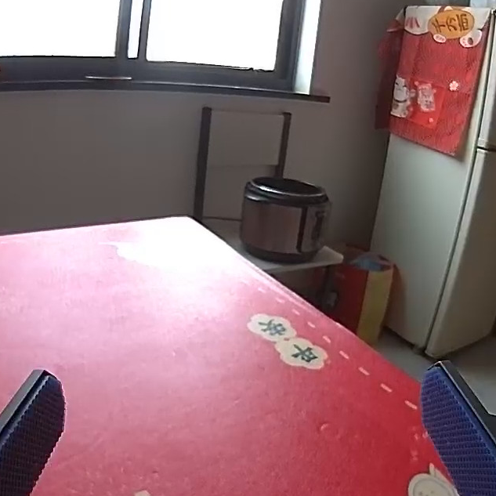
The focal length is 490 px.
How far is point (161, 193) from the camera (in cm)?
160.3
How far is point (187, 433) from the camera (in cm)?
35.9
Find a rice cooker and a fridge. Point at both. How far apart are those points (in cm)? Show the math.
Rice cooker: at (283, 213), depth ≈ 140.7 cm
Fridge: at (448, 213), depth ≈ 165.6 cm
Difference across the image ≈ 64.1 cm
Depth difference = 165.6 − 140.7 = 24.9 cm
Distance = √(difference across the image² + depth difference²) = √(64.1² + 24.9²) = 68.8 cm
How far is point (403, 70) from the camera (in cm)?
174.9
